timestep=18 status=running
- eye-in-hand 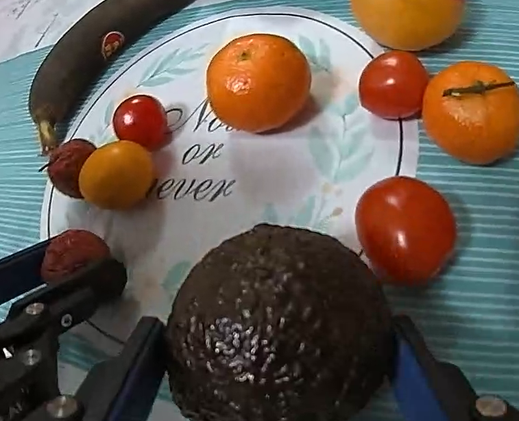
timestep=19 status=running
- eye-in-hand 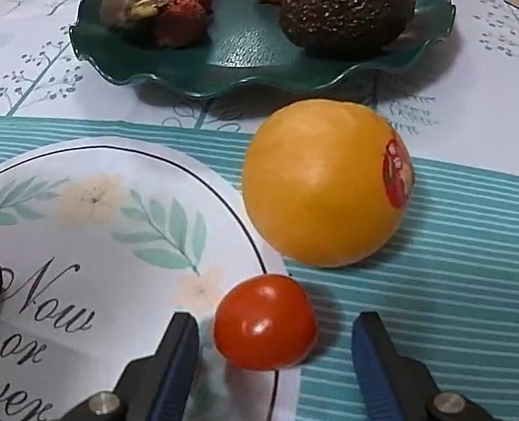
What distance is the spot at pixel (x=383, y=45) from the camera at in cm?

19.4 cm.

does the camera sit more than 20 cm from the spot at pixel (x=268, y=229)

Nope.

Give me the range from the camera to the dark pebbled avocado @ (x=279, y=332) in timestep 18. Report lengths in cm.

9.1 cm.

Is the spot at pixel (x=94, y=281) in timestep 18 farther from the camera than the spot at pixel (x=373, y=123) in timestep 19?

Yep.

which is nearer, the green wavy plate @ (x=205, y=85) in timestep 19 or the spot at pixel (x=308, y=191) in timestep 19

The spot at pixel (x=308, y=191) in timestep 19.

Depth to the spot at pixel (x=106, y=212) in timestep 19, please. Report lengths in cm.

16.4 cm.

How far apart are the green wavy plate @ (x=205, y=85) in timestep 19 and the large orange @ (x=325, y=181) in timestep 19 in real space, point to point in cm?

10.0 cm.

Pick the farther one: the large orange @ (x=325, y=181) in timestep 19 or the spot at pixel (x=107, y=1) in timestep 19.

The spot at pixel (x=107, y=1) in timestep 19.

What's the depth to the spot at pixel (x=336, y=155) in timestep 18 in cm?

17.1 cm.

